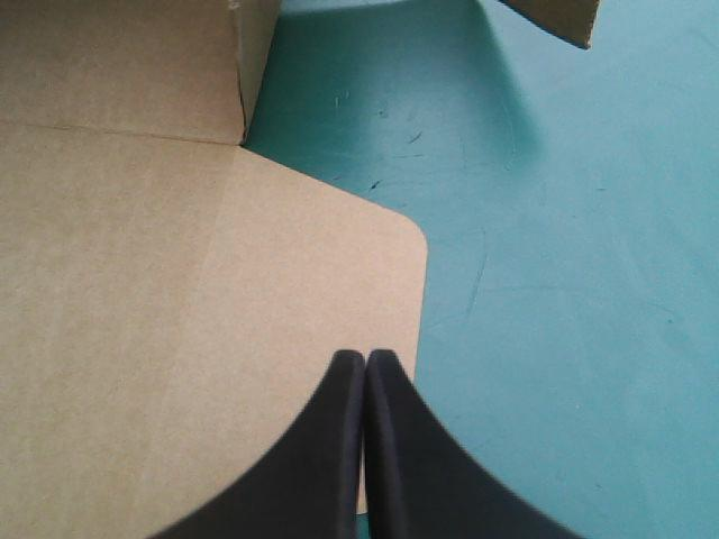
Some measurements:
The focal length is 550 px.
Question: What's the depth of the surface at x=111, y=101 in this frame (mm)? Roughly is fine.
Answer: 278 millimetres

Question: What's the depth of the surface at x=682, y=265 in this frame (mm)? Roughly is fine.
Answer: 233 millimetres

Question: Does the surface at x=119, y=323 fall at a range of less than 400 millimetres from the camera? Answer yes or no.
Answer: yes

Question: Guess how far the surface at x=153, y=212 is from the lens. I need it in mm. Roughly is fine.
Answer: 254 millimetres

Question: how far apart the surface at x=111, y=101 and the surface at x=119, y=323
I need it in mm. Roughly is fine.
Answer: 116 millimetres

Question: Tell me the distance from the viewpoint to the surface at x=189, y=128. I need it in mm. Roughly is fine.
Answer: 271 millimetres

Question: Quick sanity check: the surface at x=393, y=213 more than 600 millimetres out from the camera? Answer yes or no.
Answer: no

